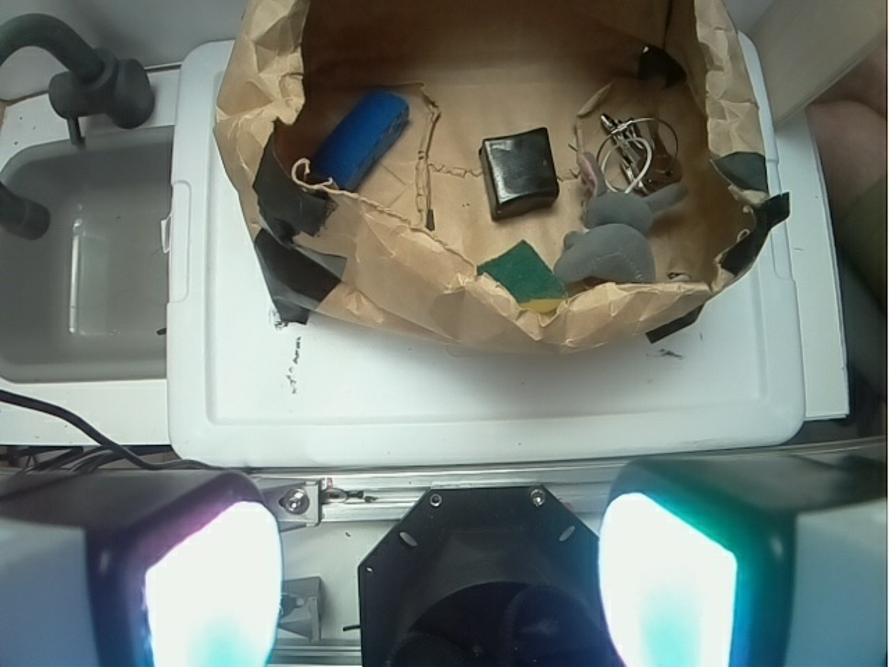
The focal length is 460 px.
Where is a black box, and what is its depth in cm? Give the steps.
Position in the image: (520, 171)
Endpoints: (511, 135), (527, 212)
Size in pixels = sqrt((527 - 511)^2 + (212 - 135)^2) = 79 px
True size ≈ 4.9 cm
Distance from the camera = focal length * true size / size in pixels = 460 * 4.9 / 79 = 28.5 cm
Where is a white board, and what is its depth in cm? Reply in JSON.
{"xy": [486, 382], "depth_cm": 29.0}
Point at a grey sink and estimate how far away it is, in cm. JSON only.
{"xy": [78, 266], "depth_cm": 31.6}
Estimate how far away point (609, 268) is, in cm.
25.8
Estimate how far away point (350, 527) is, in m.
0.285
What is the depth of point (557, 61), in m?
0.307
